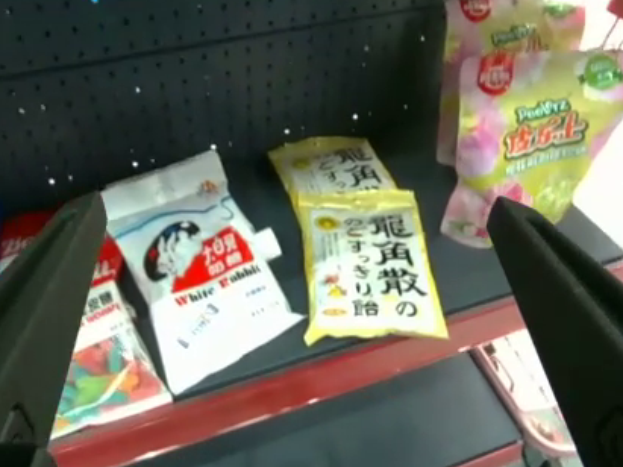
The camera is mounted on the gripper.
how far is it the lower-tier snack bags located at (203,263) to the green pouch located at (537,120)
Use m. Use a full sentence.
A string stretched from the lower-tier snack bags located at (203,263) to the green pouch located at (537,120) would measure 0.339 metres.

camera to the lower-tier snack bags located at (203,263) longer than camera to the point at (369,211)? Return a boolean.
false

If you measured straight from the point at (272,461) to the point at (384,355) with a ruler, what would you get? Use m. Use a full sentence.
Measured point to point, the point at (272,461) and the point at (384,355) are 0.394 metres apart.

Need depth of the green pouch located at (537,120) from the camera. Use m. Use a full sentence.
Measured from the camera, the green pouch located at (537,120) is 0.484 metres away.

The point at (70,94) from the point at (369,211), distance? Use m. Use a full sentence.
The distance of the point at (70,94) from the point at (369,211) is about 0.336 metres.

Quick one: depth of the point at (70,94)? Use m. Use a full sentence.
The point at (70,94) is at a depth of 0.480 metres.

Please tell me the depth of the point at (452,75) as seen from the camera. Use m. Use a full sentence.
The camera is separated from the point at (452,75) by 0.592 metres.

